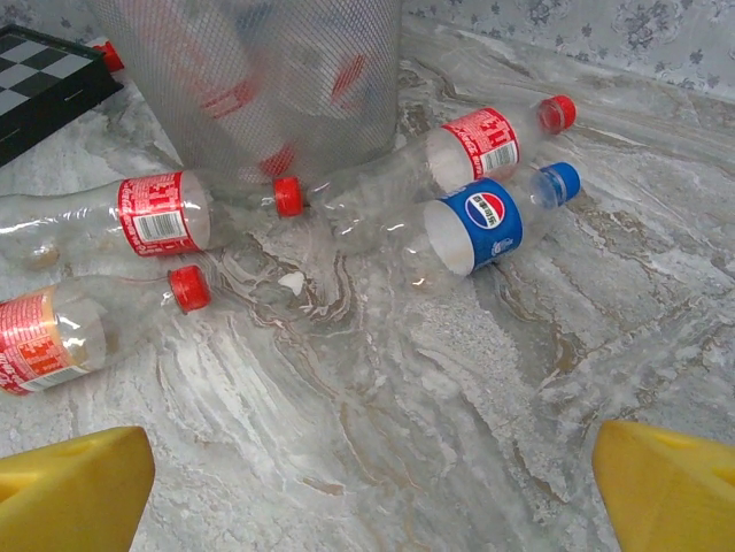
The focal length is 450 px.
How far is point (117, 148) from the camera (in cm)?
45.9
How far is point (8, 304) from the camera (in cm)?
27.0
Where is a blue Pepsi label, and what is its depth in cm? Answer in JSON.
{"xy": [488, 213], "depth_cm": 29.4}
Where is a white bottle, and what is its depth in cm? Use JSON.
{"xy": [67, 330], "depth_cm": 26.6}
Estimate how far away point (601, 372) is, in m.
0.28
